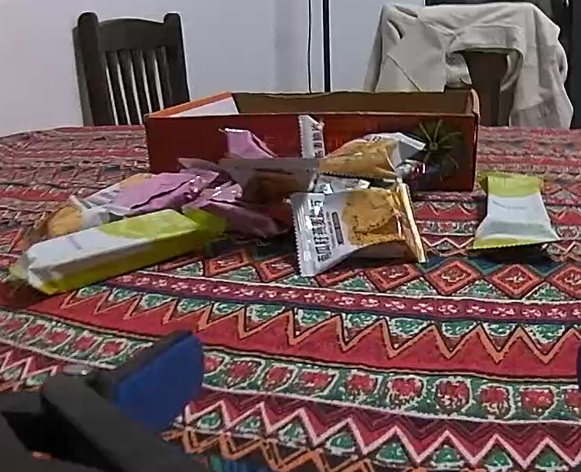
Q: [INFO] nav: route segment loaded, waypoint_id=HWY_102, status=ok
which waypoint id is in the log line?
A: HWY_102
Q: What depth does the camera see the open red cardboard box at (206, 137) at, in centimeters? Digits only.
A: 54.6
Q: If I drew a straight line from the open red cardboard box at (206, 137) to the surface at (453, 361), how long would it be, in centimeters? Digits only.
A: 37.4
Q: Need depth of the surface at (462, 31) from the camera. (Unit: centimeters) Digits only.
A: 136.9
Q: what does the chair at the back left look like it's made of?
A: dark wood
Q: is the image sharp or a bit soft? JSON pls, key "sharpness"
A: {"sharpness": "a bit soft"}
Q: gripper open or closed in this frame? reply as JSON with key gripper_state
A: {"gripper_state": "open"}
